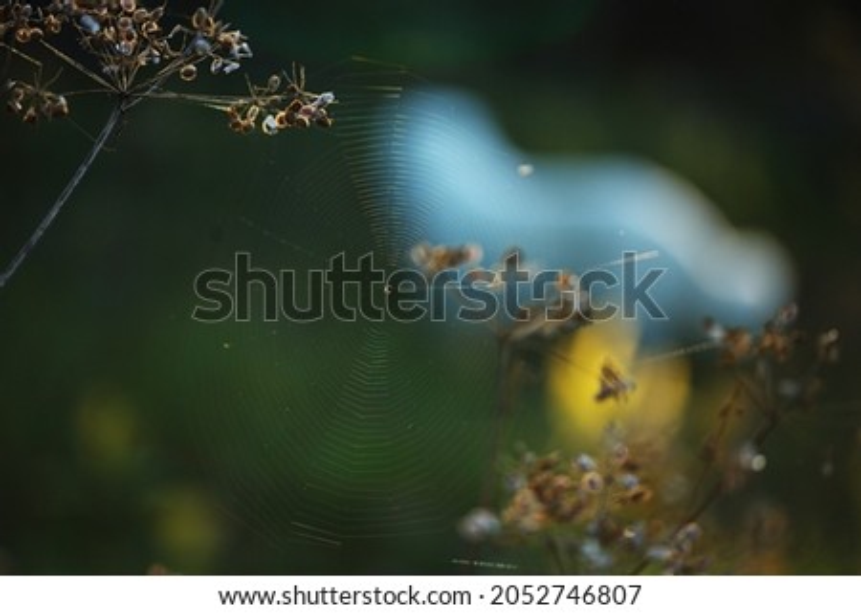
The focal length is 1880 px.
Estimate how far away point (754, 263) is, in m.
0.885
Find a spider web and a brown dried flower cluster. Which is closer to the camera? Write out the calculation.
Spider web: at (343, 379), depth: about 83.3 cm
Brown dried flower cluster: at (655, 481), depth: about 75.2 cm
Depths: 75.2 < 83.3
Closer to the camera: brown dried flower cluster
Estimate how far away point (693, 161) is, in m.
0.904
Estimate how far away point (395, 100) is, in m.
0.834
